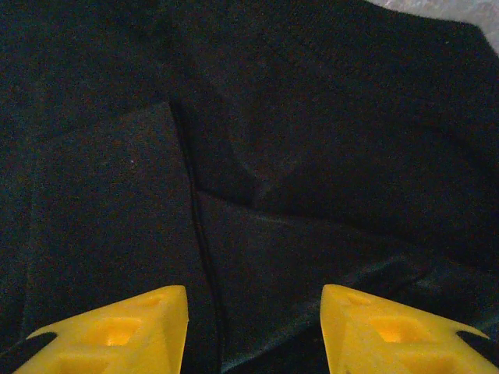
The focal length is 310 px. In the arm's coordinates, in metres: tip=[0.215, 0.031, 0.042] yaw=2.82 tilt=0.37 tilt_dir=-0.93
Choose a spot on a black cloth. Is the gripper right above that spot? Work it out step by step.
Black cloth: at (323, 152)
Going straight down, the gripper lands at: (268, 272)
Offset right in the image ~ 0.016 m
Offset up in the image ~ 0.042 m
Image right, in the arm's axes = (cos(yaw), sin(yaw)) = (cos(2.82), sin(2.82)) = (-0.949, 0.316)
Image up, in the arm's axes = (-sin(yaw), cos(yaw)) = (-0.316, -0.949)
Move = offset right * image right + offset up * image up = 0.016 * (-0.949, 0.316) + 0.042 * (-0.316, -0.949) = (-0.028, -0.035) m
Target = tip + move = (0.215, 0.031) + (-0.028, -0.035) = (0.187, -0.004) m
Distance to move = sqrt((-0.028)**2 + (-0.035)**2) = 0.045 m
Lined up (within 0.02 m)? 0.045 >= 0.02, so no
